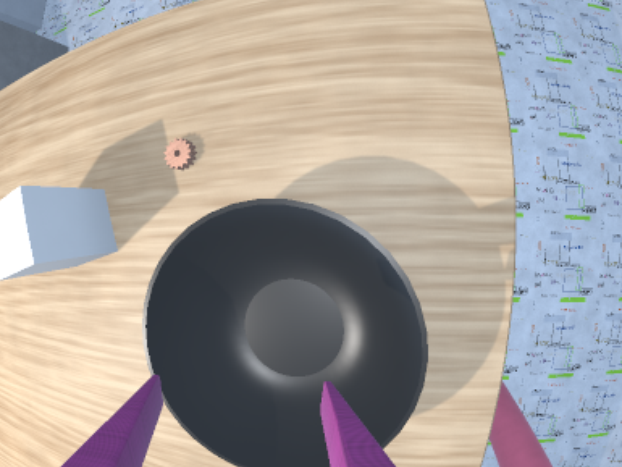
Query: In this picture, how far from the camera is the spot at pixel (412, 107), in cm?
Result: roughly 22.4 centimeters
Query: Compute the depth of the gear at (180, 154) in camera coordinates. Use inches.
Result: roughly 9.8 inches
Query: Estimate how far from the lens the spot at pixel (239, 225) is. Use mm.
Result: roughly 210 millimeters
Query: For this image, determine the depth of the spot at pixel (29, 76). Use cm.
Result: roughly 29.4 centimeters
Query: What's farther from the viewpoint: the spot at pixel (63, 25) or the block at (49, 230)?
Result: the spot at pixel (63, 25)
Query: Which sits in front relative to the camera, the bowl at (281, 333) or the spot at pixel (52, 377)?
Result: the bowl at (281, 333)
